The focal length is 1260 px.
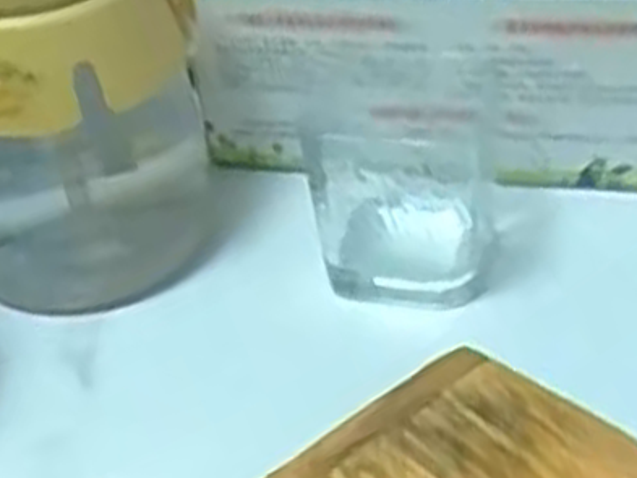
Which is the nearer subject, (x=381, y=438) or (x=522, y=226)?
(x=381, y=438)

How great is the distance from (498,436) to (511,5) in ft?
0.63

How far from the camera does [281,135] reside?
0.58 meters

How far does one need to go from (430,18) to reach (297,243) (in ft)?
0.35

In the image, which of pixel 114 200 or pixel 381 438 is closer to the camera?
pixel 381 438

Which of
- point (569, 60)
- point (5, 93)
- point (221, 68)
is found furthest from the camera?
point (221, 68)

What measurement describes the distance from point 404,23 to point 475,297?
0.12 metres

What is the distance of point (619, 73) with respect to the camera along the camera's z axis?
516 millimetres

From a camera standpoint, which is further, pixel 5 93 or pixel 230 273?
pixel 230 273

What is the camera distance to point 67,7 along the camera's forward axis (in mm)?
453

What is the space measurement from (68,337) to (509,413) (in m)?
0.19

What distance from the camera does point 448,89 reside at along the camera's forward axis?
0.53 metres

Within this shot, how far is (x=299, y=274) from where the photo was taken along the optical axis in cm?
52.3

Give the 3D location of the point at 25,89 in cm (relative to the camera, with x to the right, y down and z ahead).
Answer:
(-10.7, -5.4, 45.9)

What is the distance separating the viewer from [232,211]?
1.819 ft

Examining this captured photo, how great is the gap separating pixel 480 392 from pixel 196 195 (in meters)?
0.20

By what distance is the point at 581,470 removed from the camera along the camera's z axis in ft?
1.23

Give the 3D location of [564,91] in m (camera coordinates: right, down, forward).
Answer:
(0.102, -0.061, 0.525)

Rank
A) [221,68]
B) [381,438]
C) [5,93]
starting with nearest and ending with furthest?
[381,438], [5,93], [221,68]

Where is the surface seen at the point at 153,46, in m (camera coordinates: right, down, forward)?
(-0.063, -0.074, 0.485)

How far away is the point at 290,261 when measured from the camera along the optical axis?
524 millimetres

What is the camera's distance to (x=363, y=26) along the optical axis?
53.5 centimetres

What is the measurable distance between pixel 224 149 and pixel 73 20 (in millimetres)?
149
